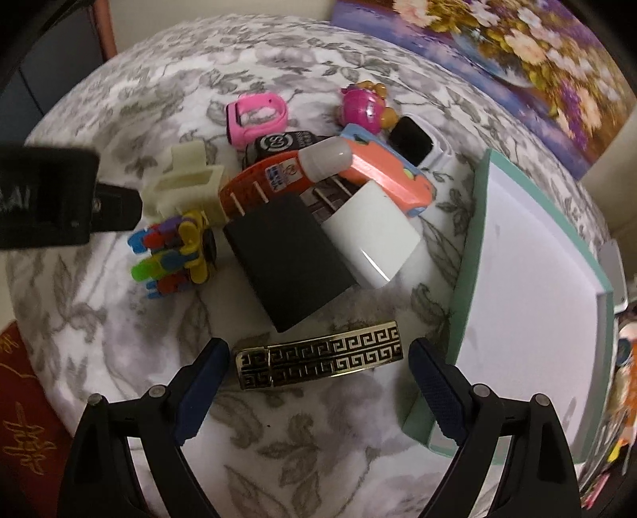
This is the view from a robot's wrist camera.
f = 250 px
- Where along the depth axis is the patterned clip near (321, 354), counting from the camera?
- 0.107 m
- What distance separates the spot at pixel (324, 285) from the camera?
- 0.102 m
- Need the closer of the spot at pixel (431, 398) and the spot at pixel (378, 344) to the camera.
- the spot at pixel (431, 398)
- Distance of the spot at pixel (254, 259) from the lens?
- 0.096 m
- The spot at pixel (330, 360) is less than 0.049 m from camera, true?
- nope
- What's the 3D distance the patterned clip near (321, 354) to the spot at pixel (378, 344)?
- 0.028 m
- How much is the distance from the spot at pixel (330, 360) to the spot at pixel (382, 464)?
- 0.074 m
